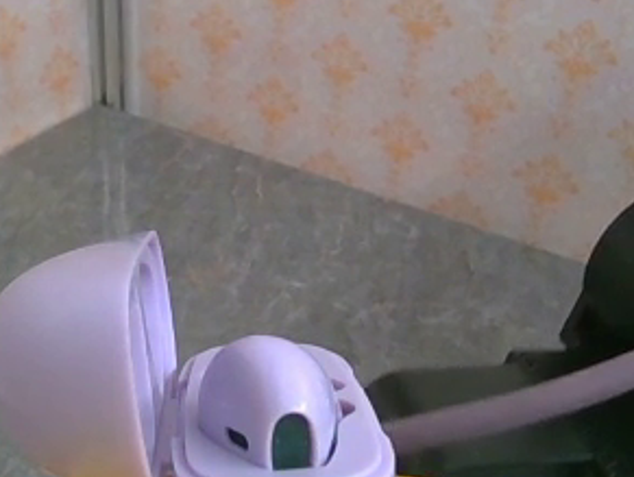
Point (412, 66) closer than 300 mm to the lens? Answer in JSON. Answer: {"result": false}
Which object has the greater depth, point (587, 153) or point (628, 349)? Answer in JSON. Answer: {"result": "point (587, 153)"}
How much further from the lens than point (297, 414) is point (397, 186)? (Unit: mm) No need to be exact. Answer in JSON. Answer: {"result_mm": 783}
